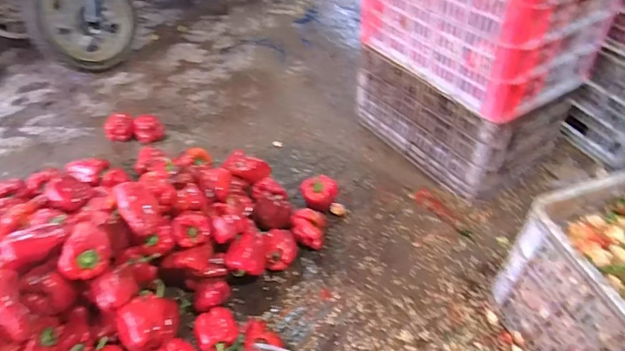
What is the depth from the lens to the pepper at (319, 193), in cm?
110.9
